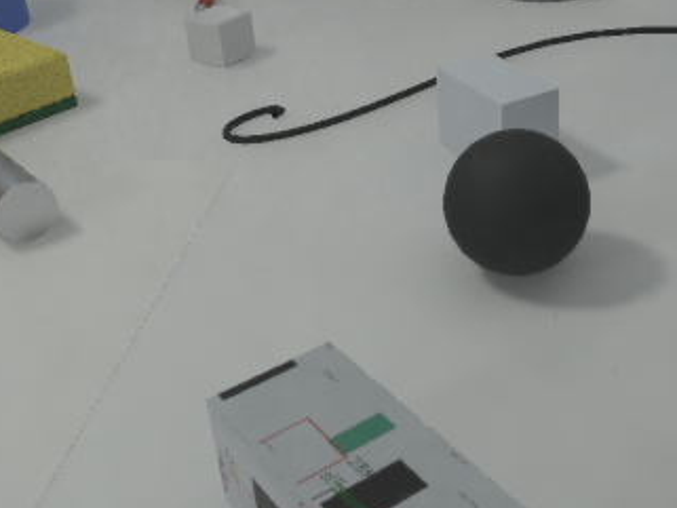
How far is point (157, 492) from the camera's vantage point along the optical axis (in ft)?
1.015

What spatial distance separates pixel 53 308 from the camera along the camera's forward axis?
398 millimetres

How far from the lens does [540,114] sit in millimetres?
437

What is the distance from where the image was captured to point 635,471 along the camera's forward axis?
29.5cm

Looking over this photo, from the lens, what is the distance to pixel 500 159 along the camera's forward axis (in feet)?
1.171

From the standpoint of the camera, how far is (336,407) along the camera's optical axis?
0.274 m

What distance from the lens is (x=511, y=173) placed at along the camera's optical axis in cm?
35.3

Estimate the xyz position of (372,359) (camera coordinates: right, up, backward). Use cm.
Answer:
(1.2, -3.6, -35.2)

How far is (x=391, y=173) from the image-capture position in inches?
18.41

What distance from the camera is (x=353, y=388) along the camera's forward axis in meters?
0.280
